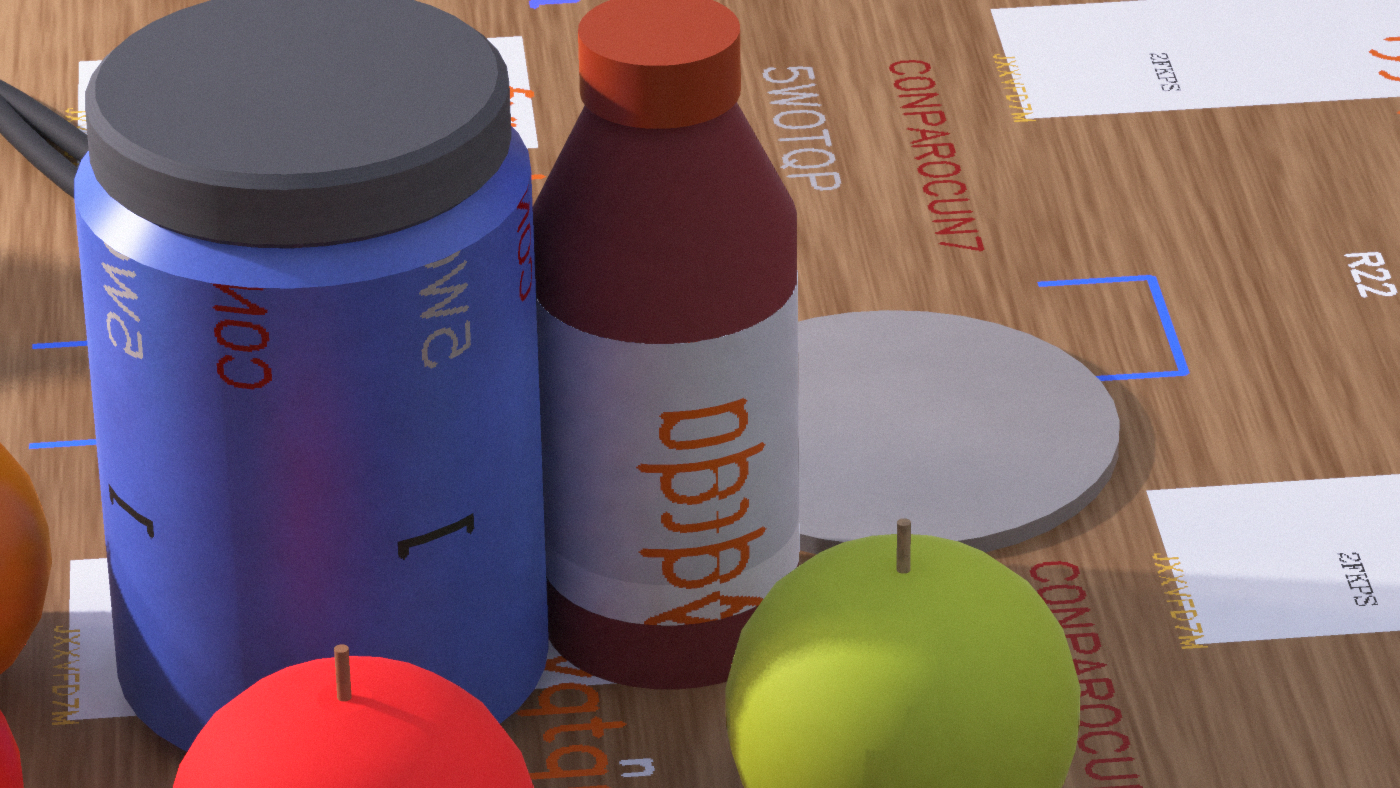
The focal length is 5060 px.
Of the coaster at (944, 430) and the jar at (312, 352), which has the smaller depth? The jar
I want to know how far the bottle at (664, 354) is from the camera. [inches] 37.1 in
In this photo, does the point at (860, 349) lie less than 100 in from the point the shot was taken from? Yes
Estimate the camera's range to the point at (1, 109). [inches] 46.4 in
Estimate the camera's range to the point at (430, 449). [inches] 36.2 in
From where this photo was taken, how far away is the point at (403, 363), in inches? 35.7 in
